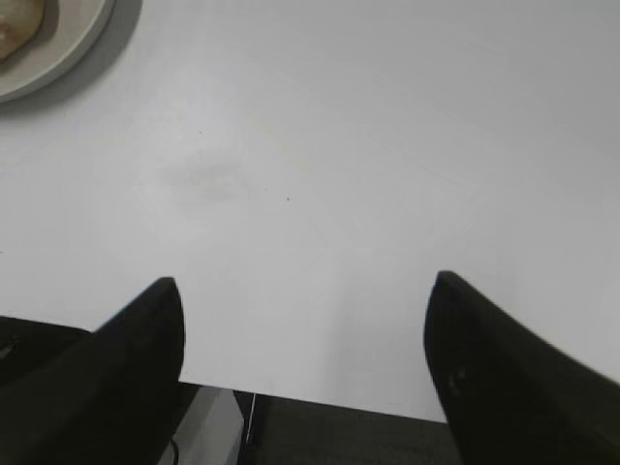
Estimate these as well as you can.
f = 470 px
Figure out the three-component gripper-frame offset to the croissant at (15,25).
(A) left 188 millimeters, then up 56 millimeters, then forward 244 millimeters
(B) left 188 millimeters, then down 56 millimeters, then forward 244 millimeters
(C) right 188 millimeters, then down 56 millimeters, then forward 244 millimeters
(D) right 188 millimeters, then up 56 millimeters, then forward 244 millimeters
A
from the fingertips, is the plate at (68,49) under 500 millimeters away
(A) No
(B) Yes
B
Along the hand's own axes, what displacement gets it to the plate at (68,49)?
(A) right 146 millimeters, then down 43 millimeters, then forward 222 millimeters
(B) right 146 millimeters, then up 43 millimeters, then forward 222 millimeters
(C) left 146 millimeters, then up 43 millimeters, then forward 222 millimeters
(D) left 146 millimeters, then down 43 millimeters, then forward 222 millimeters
C
